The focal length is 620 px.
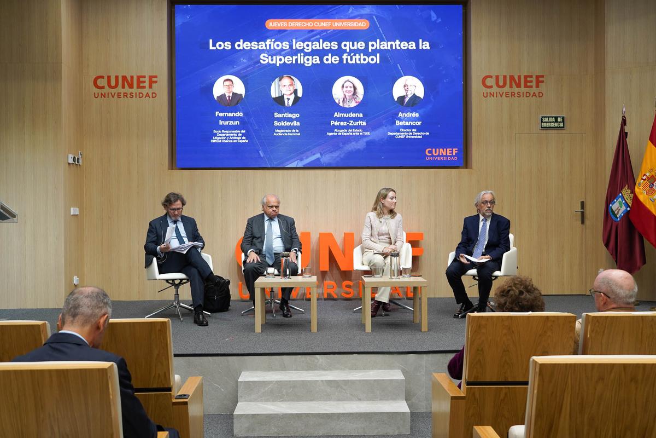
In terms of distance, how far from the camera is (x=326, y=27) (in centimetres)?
750

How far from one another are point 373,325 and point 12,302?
4.04m

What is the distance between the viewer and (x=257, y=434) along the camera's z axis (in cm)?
399

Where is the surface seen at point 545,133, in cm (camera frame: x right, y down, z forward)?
(262, -103, 752)

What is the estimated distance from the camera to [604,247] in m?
7.42

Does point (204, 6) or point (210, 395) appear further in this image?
point (204, 6)

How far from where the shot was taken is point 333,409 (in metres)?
4.07

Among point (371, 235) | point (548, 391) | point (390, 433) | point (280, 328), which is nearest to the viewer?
point (548, 391)

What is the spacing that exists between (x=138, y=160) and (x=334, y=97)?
8.04 feet

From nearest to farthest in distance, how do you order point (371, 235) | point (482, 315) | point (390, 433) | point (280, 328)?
1. point (482, 315)
2. point (390, 433)
3. point (280, 328)
4. point (371, 235)

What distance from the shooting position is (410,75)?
7.48m

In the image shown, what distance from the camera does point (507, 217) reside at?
295 inches

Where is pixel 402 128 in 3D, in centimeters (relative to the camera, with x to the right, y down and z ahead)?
(89, -108, 748)

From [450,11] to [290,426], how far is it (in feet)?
18.0

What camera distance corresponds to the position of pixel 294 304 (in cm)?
702

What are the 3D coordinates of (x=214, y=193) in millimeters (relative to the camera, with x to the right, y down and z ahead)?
(-1350, -303, 7434)

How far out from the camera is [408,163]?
7.50 metres

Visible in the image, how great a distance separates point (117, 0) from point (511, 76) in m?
4.78

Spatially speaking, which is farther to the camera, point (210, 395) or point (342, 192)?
point (342, 192)

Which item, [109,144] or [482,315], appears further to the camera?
[109,144]

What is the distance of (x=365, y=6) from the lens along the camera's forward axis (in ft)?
24.6

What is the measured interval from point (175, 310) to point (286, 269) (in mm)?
1433

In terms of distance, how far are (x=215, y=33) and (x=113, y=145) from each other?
1.80m
